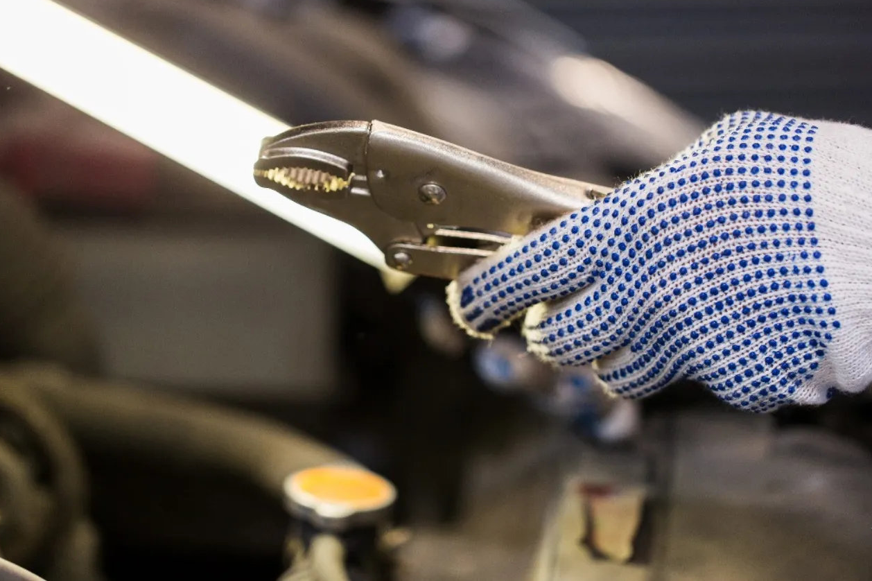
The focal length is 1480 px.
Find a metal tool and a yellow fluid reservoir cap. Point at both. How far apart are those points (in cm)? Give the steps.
Metal tool: pixel (414, 191), depth ≈ 53.4 cm
Yellow fluid reservoir cap: pixel (338, 496), depth ≈ 62.7 cm
Difference across the image ≈ 12.9 cm
Depth difference = 62.7 - 53.4 = 9.3 cm
Distance = √(difference across the image² + depth difference²) = √(12.9² + 9.3²) = 15.9 cm
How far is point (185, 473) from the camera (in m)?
0.780
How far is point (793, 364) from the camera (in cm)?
51.9
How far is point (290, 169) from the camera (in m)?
0.530
